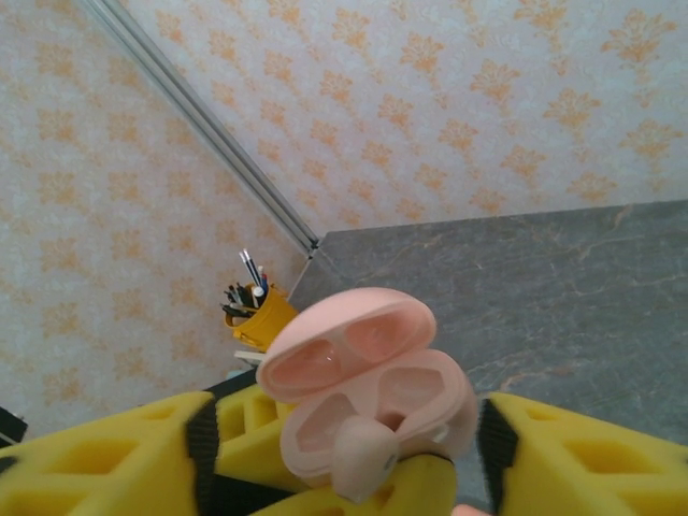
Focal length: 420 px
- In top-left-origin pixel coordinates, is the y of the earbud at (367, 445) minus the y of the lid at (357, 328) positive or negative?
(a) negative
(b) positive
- b
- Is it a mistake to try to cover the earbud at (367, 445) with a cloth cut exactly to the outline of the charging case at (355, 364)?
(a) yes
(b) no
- b
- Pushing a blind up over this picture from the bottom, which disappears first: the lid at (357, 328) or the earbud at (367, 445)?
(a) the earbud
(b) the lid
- a
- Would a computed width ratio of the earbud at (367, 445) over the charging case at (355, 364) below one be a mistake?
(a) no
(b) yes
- a
